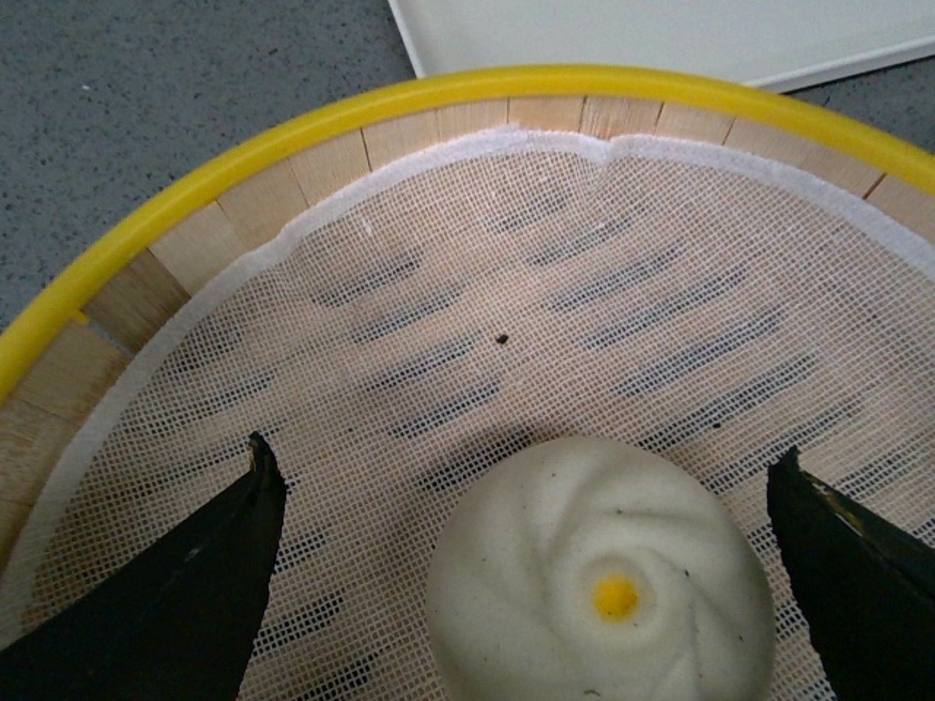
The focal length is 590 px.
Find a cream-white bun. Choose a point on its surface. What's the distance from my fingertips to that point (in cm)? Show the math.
Where the fingertips would meet: pixel (518, 482), depth ≈ 10.2 cm
Cream-white bun: pixel (599, 590), depth ≈ 7.9 cm
Ahead = object depth - fingertip depth = 7.9 - 10.2 = -2.3 cm
Right of the fingertips ≈ 0.9 cm
Down from the fingertips ≈ 1.0 cm
Distance = sqrt(ahead^2 + right^2 + down^2) = sqrt((-2.3)^2 + 0.9^2 + 1.0^2) = 2.7 cm
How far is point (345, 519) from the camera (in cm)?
12.3
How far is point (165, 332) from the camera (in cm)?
12.8
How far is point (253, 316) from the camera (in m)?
0.139
